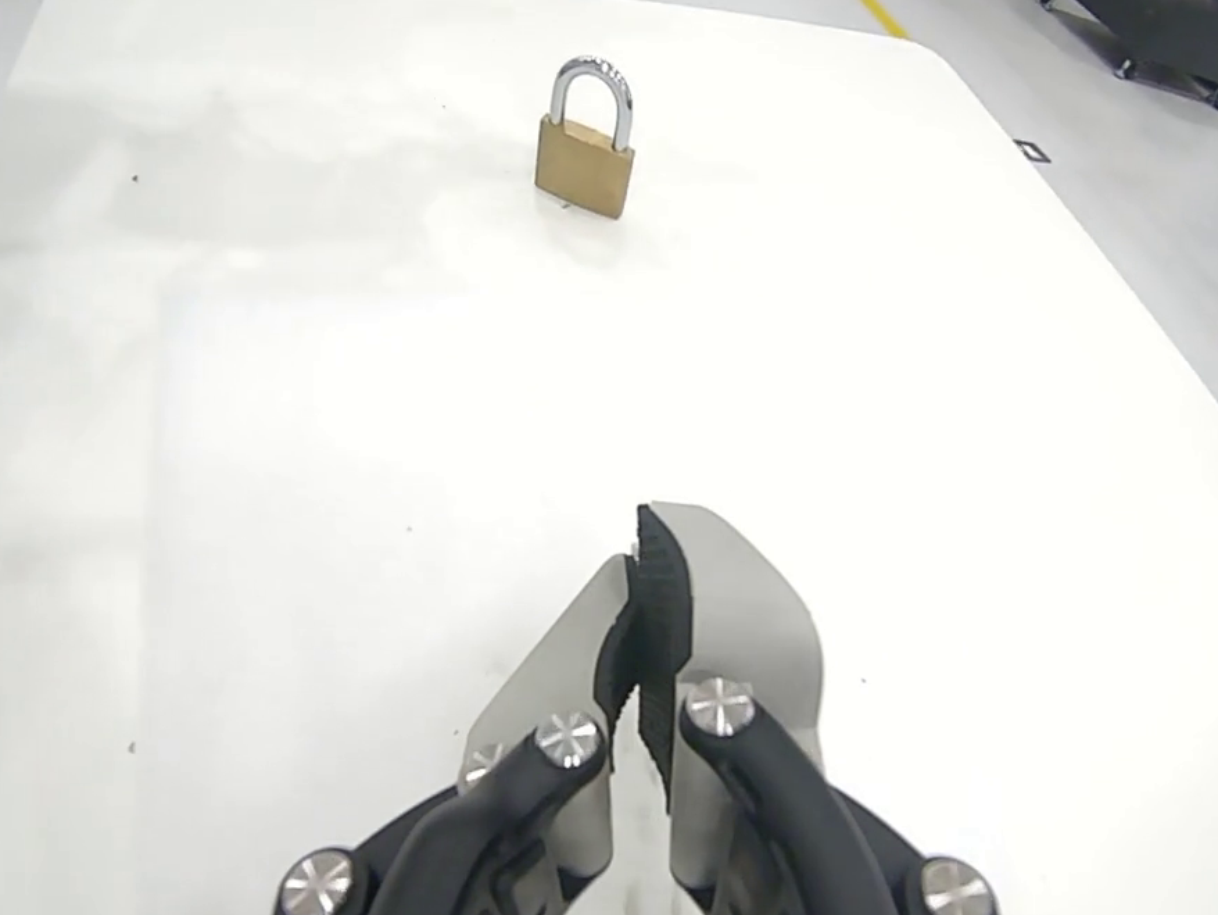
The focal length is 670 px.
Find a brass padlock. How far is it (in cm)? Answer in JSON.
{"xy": [586, 168], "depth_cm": 31.4}
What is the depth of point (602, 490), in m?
0.244
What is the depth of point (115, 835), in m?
0.161
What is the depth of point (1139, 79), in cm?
285.8
